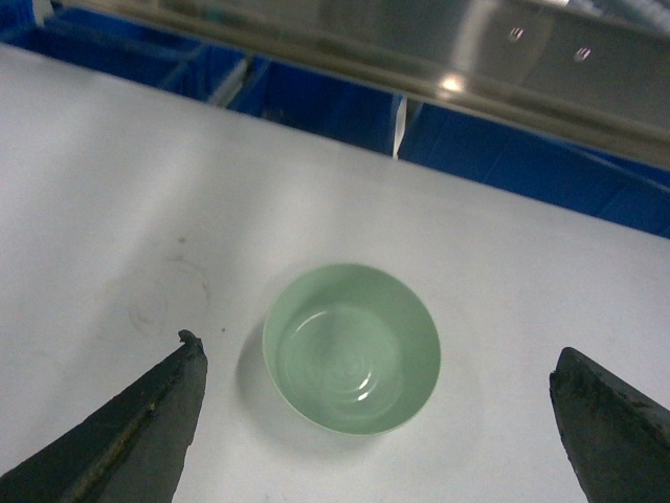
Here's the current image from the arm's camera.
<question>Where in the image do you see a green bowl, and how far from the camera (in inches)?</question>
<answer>(351, 347), 12.5 inches</answer>
